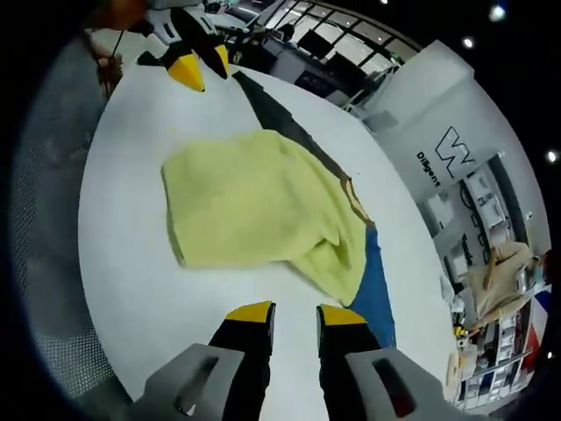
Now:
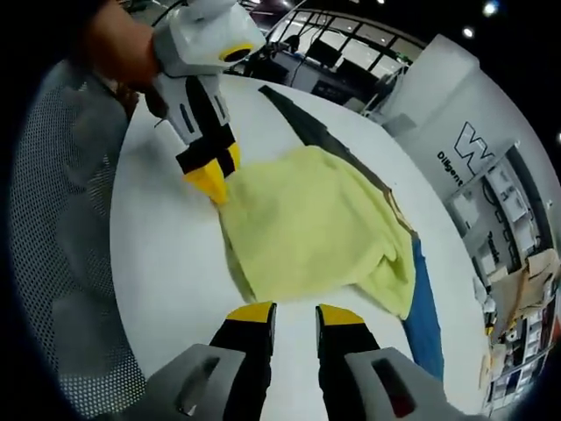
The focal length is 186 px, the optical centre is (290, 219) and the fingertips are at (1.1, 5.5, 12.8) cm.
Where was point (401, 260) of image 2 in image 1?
[346, 245]
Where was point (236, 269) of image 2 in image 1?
[174, 234]
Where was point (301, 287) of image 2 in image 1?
[230, 257]
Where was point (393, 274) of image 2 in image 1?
[336, 258]
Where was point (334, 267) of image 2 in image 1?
[265, 243]
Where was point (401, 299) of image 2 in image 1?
[343, 285]
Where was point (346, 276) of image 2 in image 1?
[280, 253]
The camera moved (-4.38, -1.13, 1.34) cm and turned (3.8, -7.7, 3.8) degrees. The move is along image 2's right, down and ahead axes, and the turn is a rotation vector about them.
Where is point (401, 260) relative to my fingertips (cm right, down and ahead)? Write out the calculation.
In image 1: (346, 245)
Lens distortion: too large to triangulate
Depth by eye: about 23.3 cm
Right of the camera: about 16.3 cm
Down from the camera: about 6.0 cm
Offset = (right, down, depth) - fingertips = (16.3, 6.0, 23.3) - (1.1, 5.5, 12.8) = (15.2, 0.5, 10.5) cm
Is that point where the fingertips would close? no
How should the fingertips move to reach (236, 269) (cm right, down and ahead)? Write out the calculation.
In image 1: (174, 234)
Lens distortion: too large to triangulate
Depth by eye: about 15.4 cm
Right of the camera: about -4.8 cm
Down from the camera: about 4.5 cm
Offset = (right, down, depth) - fingertips = (-4.8, 4.5, 15.4) - (1.1, 5.5, 12.8) = (-5.9, -1.0, 2.6) cm
Is that point where the fingertips would close? no
